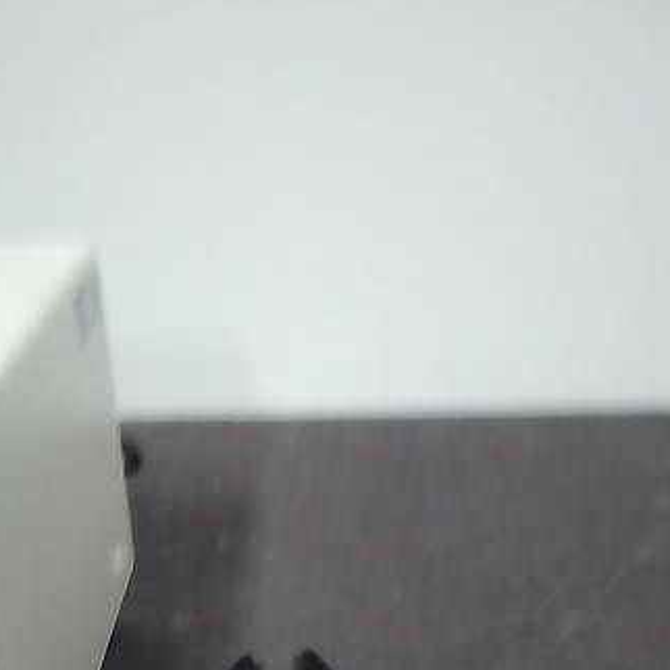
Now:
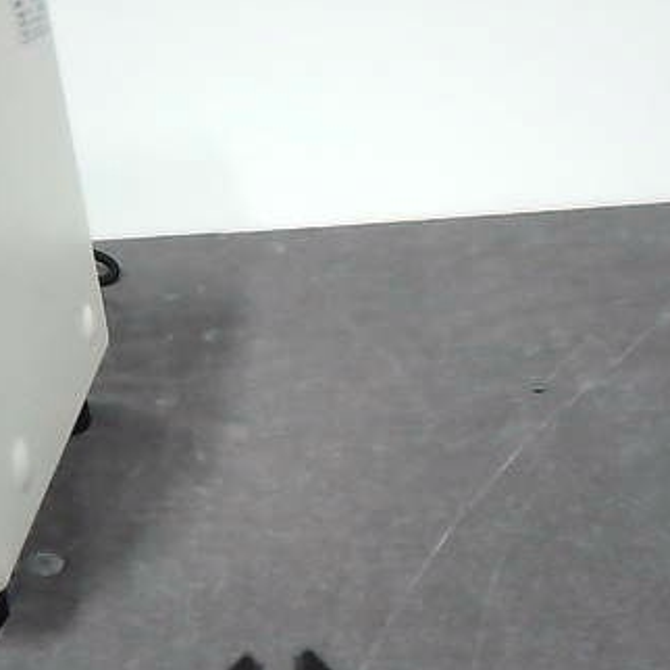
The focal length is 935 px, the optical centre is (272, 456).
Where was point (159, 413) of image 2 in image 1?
[175, 634]
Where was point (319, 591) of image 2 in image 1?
out of view
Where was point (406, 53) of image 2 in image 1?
[412, 273]
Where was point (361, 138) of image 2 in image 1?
[367, 342]
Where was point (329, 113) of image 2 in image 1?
[339, 320]
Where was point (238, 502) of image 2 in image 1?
out of view
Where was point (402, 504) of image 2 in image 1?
out of view
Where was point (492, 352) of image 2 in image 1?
[482, 581]
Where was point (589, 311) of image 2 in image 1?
[573, 537]
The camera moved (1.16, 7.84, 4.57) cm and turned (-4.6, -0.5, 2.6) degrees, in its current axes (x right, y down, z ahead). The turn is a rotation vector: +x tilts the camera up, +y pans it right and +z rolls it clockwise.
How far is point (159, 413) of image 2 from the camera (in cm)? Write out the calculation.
In image 1: (175, 634)
Lens distortion: small
With the camera's turn undone = (175, 634) rotated by (4.6, 0.5, -2.6) degrees = (191, 561)
Disparity in y = 561 - 413 = 148 px
Pixels from centre = 561 - 456 = 105 px
Depth = (focal length · move down - pixels from centre · move ahead) / disparity = (935 · 7.84 - 105 · 4.57) / 148 = (7330.4 - 479.85) / 148 = 6850.55 / 148 = 46.3 cm
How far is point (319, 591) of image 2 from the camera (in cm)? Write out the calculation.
In image 1: out of view, so can't triangulate
Depth ≈ 33.8 cm
